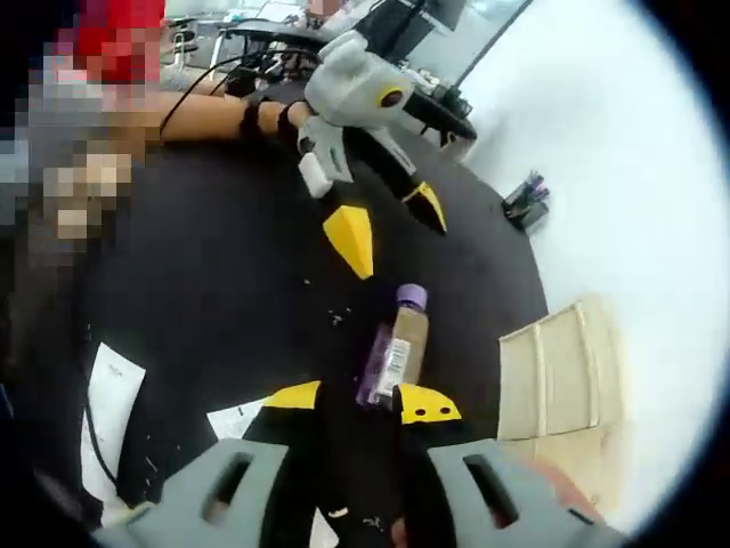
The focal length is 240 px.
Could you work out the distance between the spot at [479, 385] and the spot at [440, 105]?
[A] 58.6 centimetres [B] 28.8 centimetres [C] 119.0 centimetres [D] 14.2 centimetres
C
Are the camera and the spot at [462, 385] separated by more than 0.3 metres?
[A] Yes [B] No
B
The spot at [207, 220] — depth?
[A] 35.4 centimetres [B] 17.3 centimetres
B
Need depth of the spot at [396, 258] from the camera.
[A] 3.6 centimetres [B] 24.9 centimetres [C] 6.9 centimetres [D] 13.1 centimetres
B
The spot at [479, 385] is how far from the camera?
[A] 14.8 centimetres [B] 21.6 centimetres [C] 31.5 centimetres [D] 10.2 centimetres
B
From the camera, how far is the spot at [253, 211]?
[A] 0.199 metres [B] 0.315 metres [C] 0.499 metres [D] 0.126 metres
A
